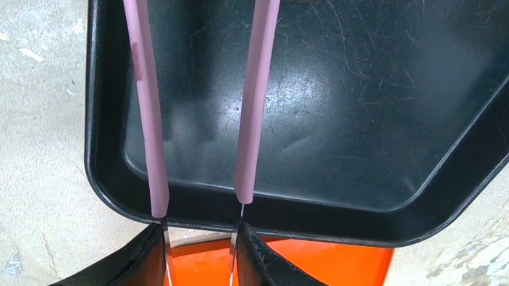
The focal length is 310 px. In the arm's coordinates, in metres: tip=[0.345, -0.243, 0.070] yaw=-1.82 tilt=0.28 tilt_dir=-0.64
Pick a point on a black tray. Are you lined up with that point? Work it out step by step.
Black tray: pixel (390, 132)
Going straight down, the gripper lands at: (195, 170)
Error right in the image: about 0.121 m
Error up in the image: about 0.022 m
Image right, in the arm's axes = (cos(yaw), sin(yaw)) = (cos(-1.82), sin(-1.82)) = (-0.247, -0.969)
Image up, in the arm's axes = (-sin(yaw), cos(yaw)) = (0.969, -0.247)
Move = error right * image right + error up * image up = 0.121 * (-0.247, -0.969) + 0.022 * (0.969, -0.247) = (-0.009, -0.123) m
Goal = tip + move = (0.345, -0.243) + (-0.009, -0.123) = (0.336, -0.366) m
Distance to move = sqrt((-0.009)^2 + (-0.123)^2) = 0.123 m
Lined up (within 0.02 m)? 0.123 >= 0.02, so no
